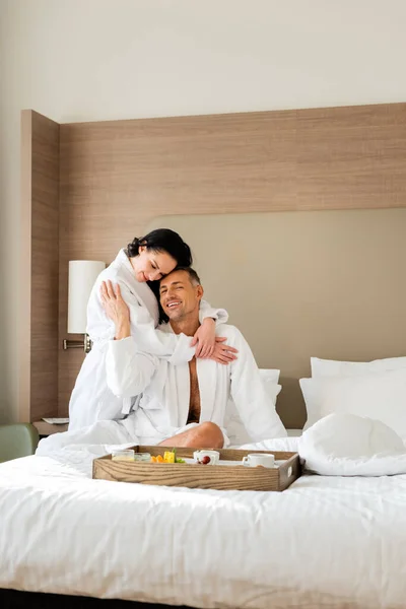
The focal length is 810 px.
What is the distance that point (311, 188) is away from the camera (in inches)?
167

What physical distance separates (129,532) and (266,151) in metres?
2.85

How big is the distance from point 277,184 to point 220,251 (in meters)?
0.46

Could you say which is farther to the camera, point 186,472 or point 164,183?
point 164,183

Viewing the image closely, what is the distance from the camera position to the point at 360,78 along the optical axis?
13.9 ft

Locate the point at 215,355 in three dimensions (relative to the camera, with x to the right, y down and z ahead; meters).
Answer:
(0.05, 0.21, 3.32)

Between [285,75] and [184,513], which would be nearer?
[184,513]

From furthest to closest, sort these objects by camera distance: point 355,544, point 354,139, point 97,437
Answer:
1. point 354,139
2. point 97,437
3. point 355,544

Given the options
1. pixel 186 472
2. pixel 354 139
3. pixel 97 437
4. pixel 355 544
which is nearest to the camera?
pixel 355 544

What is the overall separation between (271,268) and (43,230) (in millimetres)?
1261

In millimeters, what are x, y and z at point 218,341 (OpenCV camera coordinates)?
(65, 154, 3377)

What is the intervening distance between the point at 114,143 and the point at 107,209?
0.37 metres

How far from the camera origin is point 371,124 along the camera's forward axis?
416 centimetres

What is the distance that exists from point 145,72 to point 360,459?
2934 mm

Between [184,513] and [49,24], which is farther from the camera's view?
[49,24]

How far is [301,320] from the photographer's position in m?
4.21

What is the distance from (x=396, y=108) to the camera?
414 centimetres

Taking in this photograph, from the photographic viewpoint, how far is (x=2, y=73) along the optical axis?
477 cm

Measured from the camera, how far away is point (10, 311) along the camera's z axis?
15.2ft

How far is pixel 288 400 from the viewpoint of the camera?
420 cm

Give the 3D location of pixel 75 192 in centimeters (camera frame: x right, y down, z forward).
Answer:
(-72, -63, 461)

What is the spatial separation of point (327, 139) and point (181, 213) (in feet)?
2.85

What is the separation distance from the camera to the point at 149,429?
3221mm
